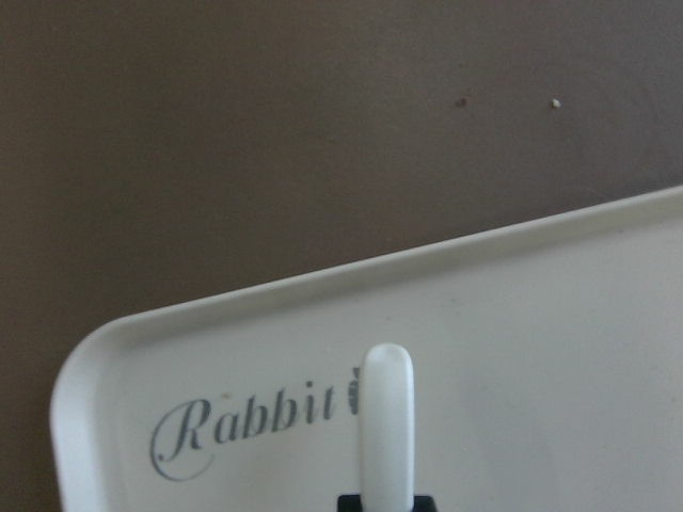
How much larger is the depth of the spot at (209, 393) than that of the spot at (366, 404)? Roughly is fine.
Approximately 3 cm.
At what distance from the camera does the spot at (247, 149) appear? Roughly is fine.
The depth is 21 cm.
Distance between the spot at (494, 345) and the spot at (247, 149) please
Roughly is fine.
It comes to 13 cm.
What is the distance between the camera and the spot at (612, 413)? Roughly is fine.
Estimated at 18 cm.
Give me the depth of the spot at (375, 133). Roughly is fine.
Its depth is about 20 cm.
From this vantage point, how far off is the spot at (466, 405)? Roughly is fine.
The camera is 18 cm from the spot at (466, 405).
